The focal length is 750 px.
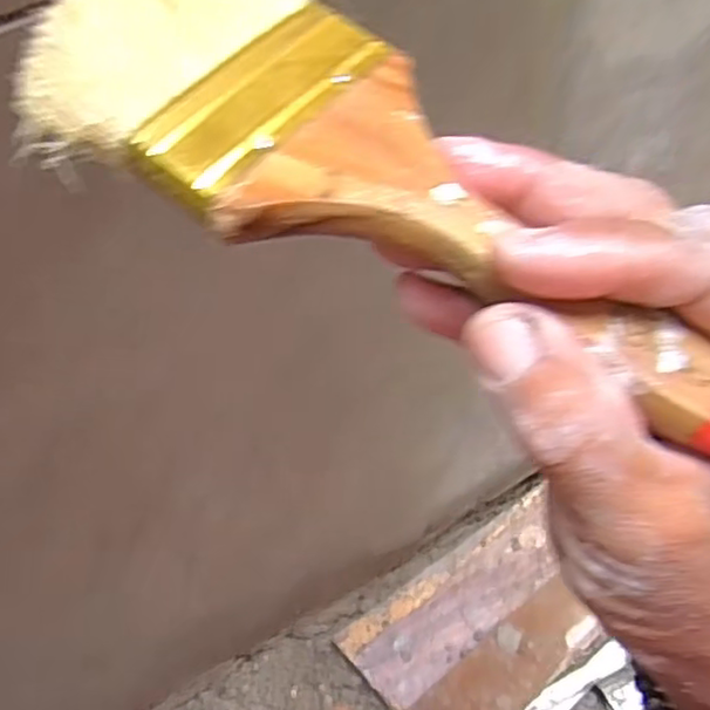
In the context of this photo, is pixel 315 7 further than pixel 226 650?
No

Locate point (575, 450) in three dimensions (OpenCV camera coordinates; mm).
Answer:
(43, 19, 150)

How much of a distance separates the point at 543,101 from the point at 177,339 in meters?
0.22

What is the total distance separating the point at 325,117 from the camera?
182mm

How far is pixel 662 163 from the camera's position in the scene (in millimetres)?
489

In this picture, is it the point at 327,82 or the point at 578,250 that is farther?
the point at 327,82

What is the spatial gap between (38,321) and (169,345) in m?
0.06

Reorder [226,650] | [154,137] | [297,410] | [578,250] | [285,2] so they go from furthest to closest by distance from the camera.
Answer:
[226,650] → [297,410] → [285,2] → [154,137] → [578,250]

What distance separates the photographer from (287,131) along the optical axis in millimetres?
179

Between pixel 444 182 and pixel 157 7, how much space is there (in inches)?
3.37

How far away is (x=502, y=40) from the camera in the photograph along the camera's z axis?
353 mm

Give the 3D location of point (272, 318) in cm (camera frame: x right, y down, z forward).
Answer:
(-4.1, -1.7, 36.3)

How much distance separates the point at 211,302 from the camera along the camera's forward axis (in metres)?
0.34

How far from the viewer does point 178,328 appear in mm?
340

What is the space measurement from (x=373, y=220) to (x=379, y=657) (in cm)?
59.2

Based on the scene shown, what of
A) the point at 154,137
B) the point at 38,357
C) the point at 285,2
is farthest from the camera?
the point at 38,357

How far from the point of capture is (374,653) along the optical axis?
26.77 inches

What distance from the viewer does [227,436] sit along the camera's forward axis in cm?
41.7

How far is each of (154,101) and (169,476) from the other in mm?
278

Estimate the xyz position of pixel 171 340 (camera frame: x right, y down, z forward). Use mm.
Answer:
(-85, -7, 342)

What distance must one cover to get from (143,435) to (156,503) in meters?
0.07

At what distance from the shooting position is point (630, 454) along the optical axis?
0.502 ft

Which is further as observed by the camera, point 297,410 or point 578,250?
point 297,410
